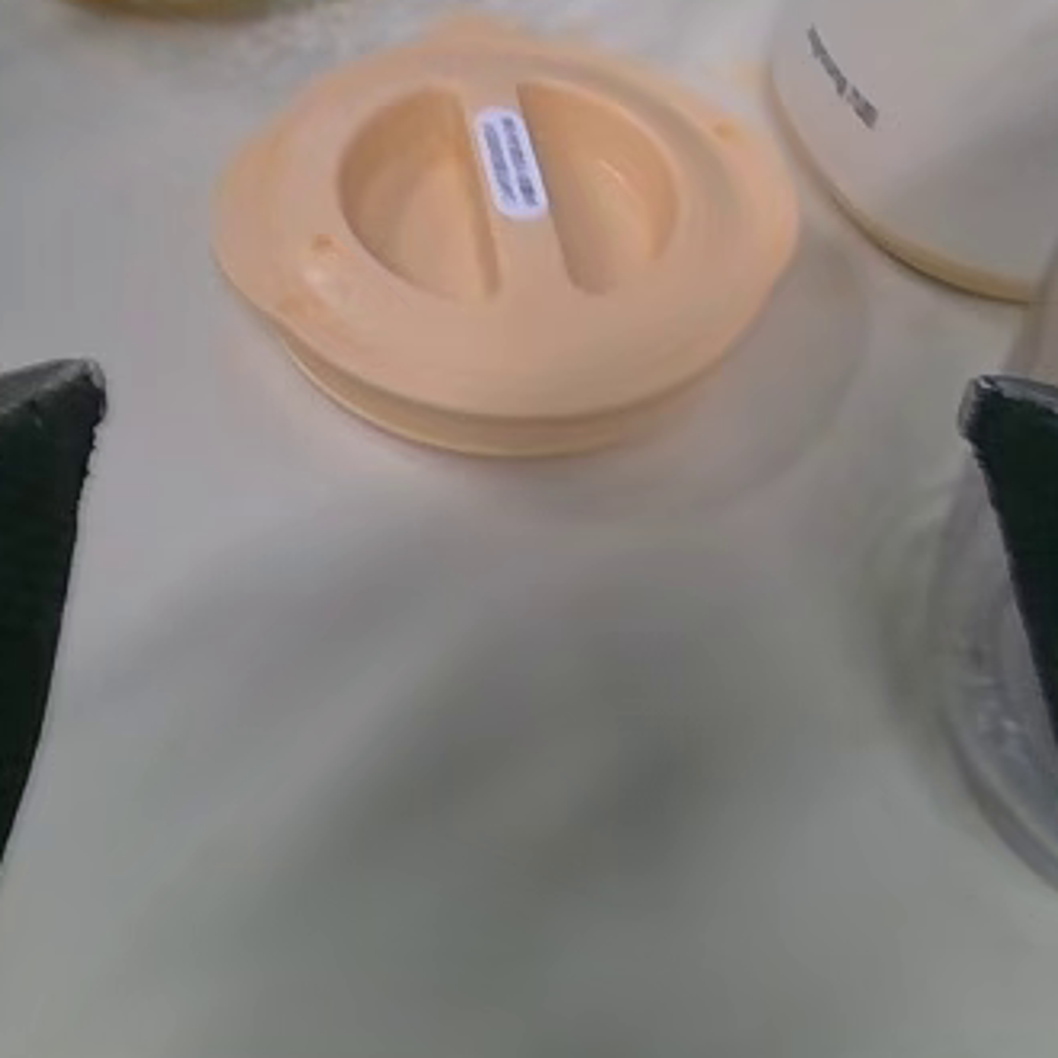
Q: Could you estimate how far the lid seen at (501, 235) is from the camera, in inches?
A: 11.6in.
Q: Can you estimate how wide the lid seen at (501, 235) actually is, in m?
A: 0.124m.
